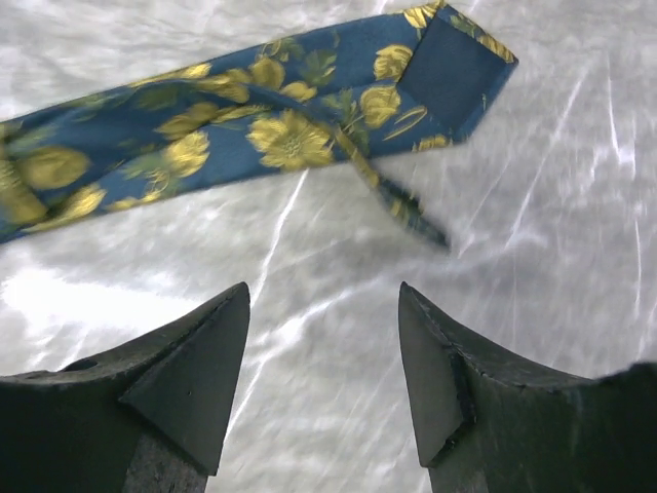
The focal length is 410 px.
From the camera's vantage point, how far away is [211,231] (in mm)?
216

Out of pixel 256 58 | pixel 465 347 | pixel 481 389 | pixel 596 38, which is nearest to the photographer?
pixel 481 389

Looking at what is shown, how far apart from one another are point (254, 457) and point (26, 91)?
0.765 ft

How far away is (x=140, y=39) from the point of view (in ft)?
0.653

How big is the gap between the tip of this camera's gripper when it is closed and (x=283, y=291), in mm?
78

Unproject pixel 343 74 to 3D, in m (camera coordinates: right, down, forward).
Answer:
(0.003, -0.083, 0.195)

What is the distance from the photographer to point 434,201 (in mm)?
218

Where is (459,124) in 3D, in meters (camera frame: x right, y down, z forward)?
(0.064, -0.062, 0.209)

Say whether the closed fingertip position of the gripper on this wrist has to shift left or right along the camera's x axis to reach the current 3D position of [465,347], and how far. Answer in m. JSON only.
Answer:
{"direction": "right", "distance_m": 0.033}

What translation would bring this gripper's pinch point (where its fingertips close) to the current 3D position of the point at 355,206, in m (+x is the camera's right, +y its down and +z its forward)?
(0.016, -0.039, 0.068)

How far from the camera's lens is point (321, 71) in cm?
19.3

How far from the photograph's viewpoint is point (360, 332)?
22.9 centimetres

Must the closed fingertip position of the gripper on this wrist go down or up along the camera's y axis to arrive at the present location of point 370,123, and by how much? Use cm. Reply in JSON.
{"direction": "up", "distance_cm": 7.8}

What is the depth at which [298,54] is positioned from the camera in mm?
188

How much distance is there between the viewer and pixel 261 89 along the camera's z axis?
191 mm

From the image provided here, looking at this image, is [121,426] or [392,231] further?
[392,231]

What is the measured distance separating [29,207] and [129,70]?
8.5 centimetres

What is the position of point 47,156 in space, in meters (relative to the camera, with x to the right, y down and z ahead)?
(-0.136, -0.042, 0.188)

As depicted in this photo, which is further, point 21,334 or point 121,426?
point 21,334

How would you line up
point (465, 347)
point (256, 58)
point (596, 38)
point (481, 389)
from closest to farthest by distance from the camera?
1. point (481, 389)
2. point (465, 347)
3. point (256, 58)
4. point (596, 38)

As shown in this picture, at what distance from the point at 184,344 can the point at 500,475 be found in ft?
0.219

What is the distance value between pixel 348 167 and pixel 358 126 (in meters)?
0.023

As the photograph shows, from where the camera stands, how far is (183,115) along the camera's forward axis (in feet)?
0.632

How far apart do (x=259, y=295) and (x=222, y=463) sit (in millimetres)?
107

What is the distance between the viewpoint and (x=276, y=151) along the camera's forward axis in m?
0.204

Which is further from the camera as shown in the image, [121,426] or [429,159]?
[429,159]

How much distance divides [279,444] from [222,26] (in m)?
0.232
